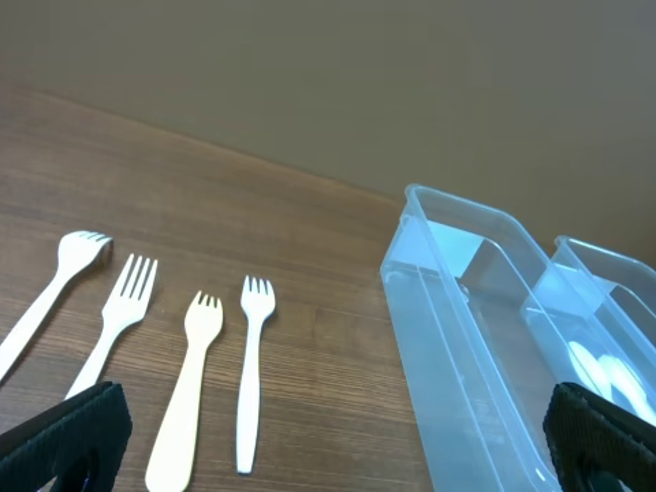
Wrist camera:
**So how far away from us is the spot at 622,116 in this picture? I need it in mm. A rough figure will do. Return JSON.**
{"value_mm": 593}

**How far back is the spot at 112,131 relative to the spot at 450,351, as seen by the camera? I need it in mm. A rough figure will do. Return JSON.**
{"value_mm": 240}

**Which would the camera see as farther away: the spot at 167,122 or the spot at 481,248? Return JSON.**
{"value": "spot at 167,122"}

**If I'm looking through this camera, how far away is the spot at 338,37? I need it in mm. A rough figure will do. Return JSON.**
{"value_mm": 531}

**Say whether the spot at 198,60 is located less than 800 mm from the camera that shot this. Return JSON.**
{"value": true}

